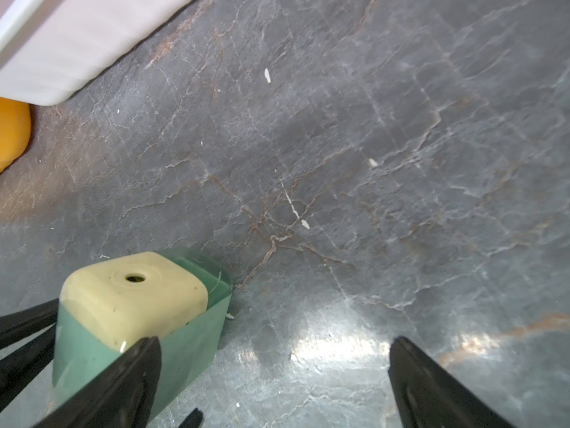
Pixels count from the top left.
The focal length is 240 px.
Point x=20, y=414 sits 0.28 m from the camera.
Of the smooth white tray near x=60, y=49 and point x=524, y=92, the shallower in depth is point x=524, y=92.
In this photo, of point x=531, y=248 and point x=219, y=353, the more distant one is point x=219, y=353.
Looking through the camera, point x=270, y=389 is about 0.16 m away.
The depth of point x=293, y=254 is 0.15 m.
